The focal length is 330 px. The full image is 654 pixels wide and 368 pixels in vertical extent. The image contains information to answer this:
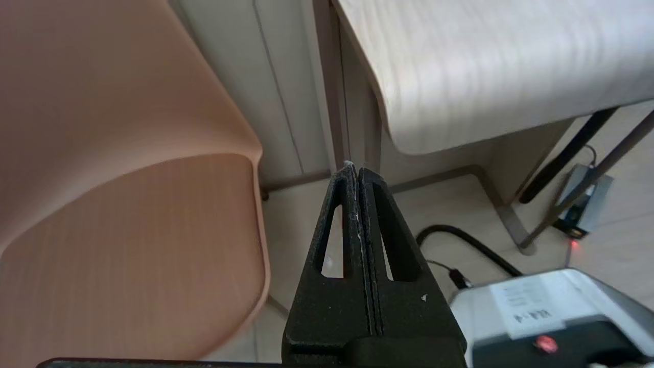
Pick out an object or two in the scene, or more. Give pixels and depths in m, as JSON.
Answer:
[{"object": "chair", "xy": [128, 240], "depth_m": 0.557}]

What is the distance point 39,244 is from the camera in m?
0.577

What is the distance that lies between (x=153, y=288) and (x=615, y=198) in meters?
1.180

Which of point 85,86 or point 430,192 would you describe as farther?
point 430,192

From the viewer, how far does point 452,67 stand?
0.860 feet

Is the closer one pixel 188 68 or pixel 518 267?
pixel 188 68

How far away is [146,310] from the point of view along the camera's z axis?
0.496 meters

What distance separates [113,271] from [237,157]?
275mm

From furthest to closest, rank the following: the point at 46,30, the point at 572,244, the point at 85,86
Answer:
the point at 572,244 > the point at 85,86 > the point at 46,30

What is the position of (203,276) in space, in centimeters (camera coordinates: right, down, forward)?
(-18.7, 13.4, 50.8)

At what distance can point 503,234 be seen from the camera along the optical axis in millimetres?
949

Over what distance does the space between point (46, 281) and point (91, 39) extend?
1.285ft

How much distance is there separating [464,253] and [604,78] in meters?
0.745

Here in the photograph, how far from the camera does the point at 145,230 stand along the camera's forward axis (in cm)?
56.2

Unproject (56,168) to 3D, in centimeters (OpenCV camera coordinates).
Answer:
(-48.2, -3.8, 59.0)

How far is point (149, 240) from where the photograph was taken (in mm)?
551

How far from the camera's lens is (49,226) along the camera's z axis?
59.2cm

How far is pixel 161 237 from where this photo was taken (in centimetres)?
55.1
